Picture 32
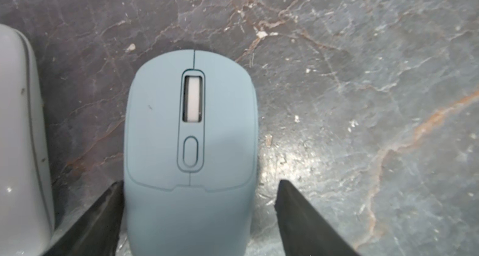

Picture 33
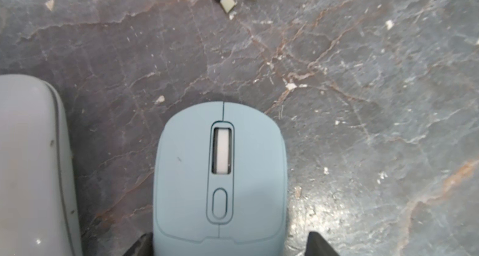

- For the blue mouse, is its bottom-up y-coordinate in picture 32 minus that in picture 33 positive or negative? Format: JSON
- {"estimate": "positive"}
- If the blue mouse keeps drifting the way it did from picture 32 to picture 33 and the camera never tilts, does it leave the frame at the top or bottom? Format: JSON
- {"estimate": "bottom"}
